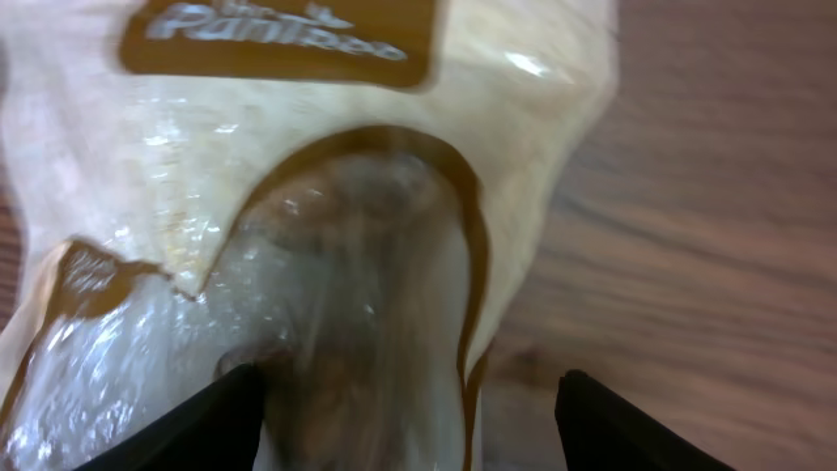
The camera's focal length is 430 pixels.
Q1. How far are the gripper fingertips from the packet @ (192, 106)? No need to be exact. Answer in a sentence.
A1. The packet @ (192, 106) sits 9cm from the gripper's fingertips.

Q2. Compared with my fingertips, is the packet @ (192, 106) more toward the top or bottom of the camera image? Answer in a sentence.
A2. The packet @ (192, 106) is nearer the top of the camera image than the fingertips.

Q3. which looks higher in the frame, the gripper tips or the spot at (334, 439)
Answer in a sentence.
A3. The gripper tips are higher in the frame.

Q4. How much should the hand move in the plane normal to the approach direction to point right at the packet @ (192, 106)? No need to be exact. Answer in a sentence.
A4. To center the packet @ (192, 106) on the tool axis, the gripper moves 6cm left and 6cm up.

